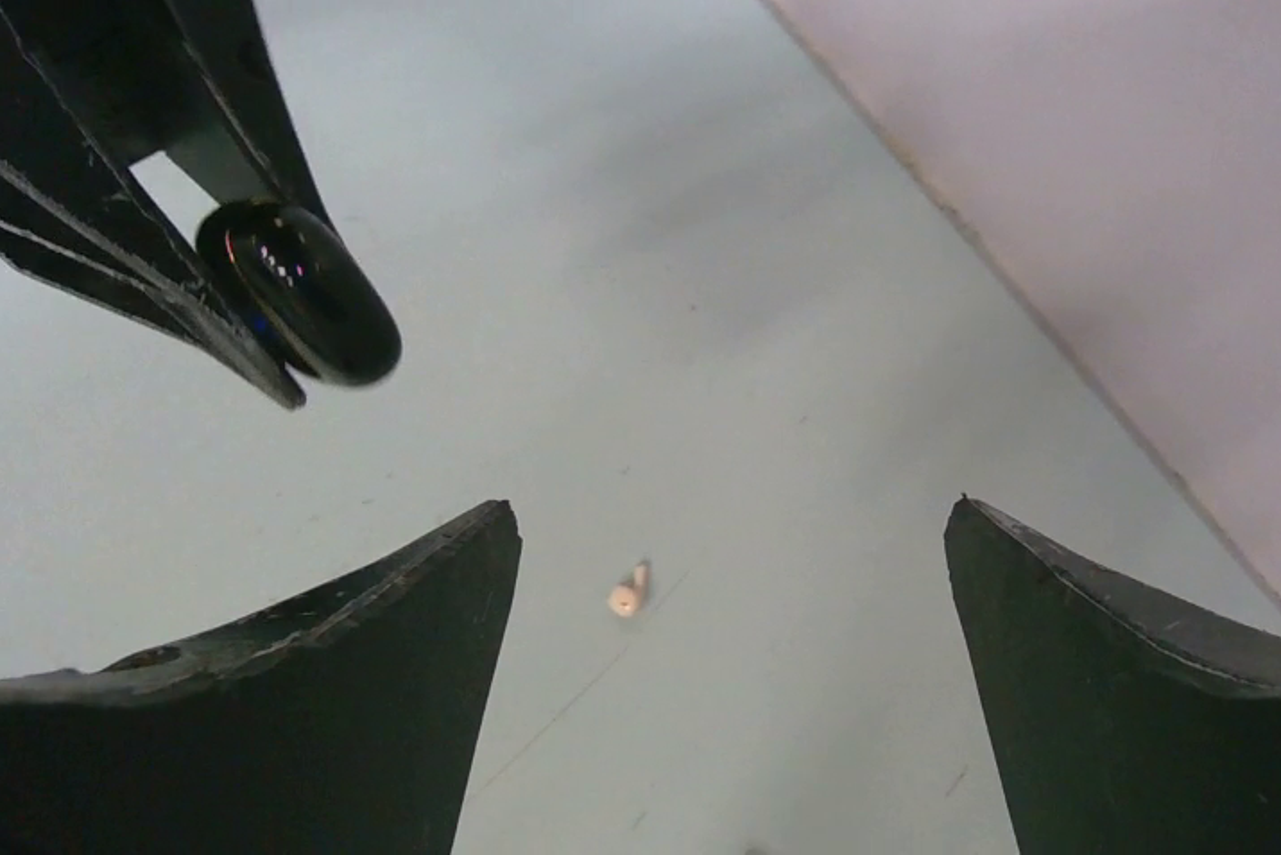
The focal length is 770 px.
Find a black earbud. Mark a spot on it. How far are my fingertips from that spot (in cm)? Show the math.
Where the fingertips would meet: pixel (731, 517), depth ~ 14.9 cm
Black earbud: pixel (282, 264), depth ~ 18.1 cm
Forward = object depth - fingertip depth = 18.1 - 14.9 = 3.2 cm
Right of the fingertips ~ -10.7 cm
Down from the fingertips ~ -5.6 cm
Distance = sqrt(forward**2 + right**2 + down**2) = sqrt(3.2**2 + (-10.7)**2 + (-5.6)**2) = 12.5 cm
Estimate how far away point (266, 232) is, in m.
0.181
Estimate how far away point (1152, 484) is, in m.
0.607
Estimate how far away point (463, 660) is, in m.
0.119
